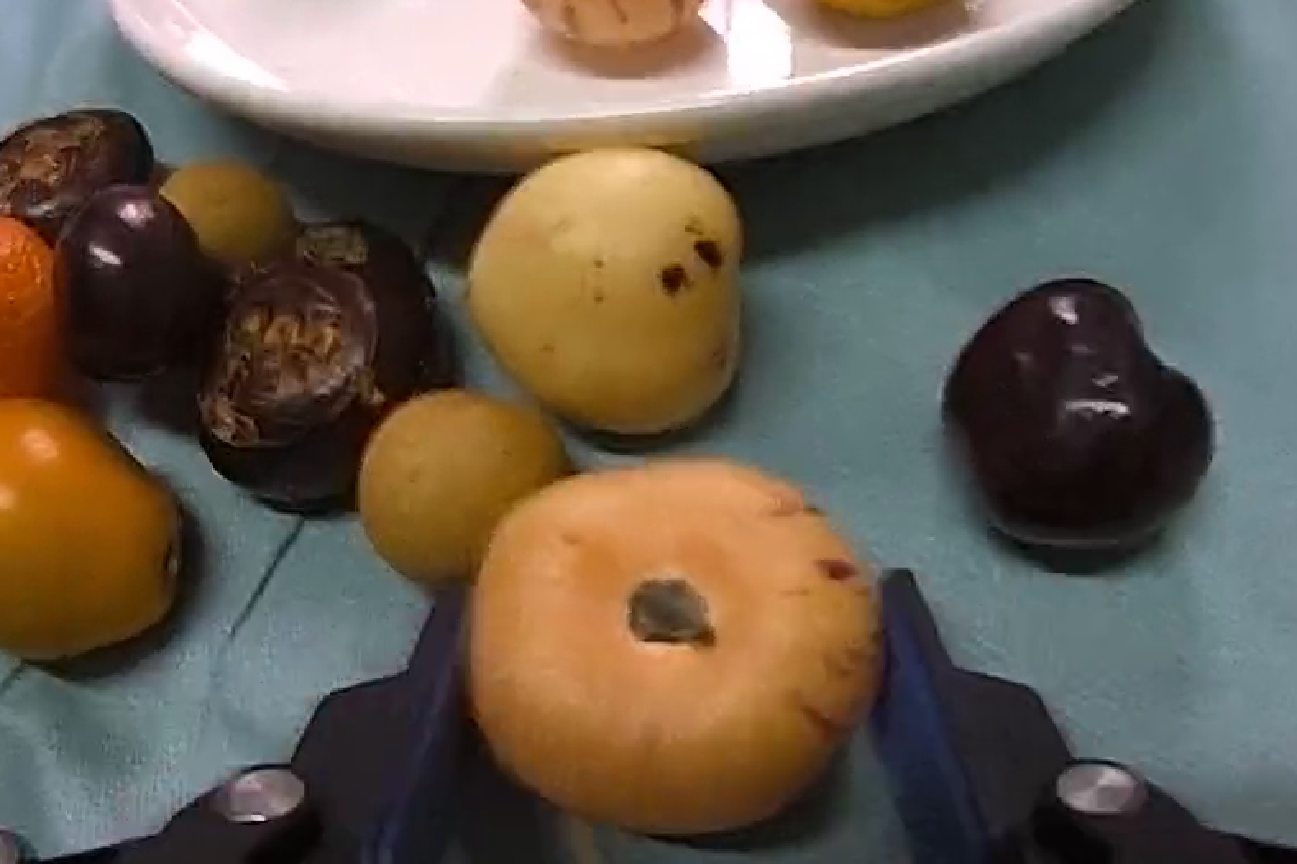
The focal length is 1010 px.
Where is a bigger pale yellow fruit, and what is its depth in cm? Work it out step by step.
Position in the image: (609, 293)
Opposite edges: (604, 150), (604, 434)
Apparent span = 434 - 150 = 284 px
Actual span ≈ 3.7 cm
Distance from the camera = focal length × actual span / apparent span = 1010 × 3.7 / 284 = 13.2 cm
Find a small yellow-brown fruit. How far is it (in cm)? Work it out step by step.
Position in the image: (453, 482)
Opposite edges: (376, 554), (518, 403)
Apparent span = √((518 - 376)² + (554 - 403)²) = 207 px
Actual span ≈ 2.7 cm
Distance from the camera = focal length × actual span / apparent span = 1010 × 2.7 / 207 = 13.2 cm
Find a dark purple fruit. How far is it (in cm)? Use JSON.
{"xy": [1077, 424], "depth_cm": 11.5}
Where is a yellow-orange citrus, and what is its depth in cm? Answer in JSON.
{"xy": [51, 531], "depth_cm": 11.3}
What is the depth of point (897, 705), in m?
0.100
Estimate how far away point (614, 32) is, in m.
0.172
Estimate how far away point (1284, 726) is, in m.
0.107
